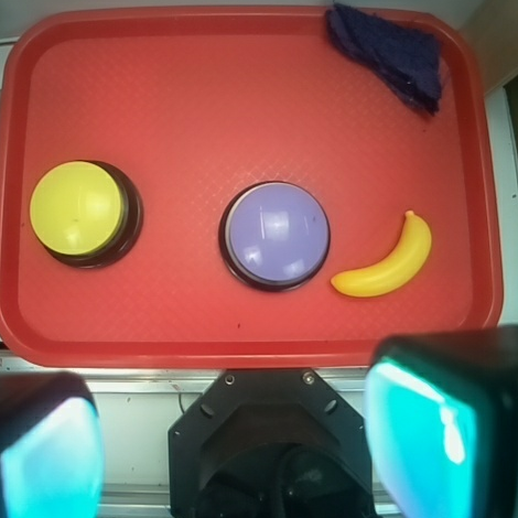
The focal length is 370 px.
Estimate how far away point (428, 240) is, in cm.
28.8
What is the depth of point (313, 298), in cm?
29.3
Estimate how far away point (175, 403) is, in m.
0.285
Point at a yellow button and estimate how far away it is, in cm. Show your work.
Position in the image: (77, 200)
Endpoints: (77, 161), (77, 255)
Apparent size = 255 - 161 = 94 px
Physical size ≈ 7.0 cm
Distance = focal length * physical size / apparent size = 370 * 7.0 / 94 = 27.6 cm
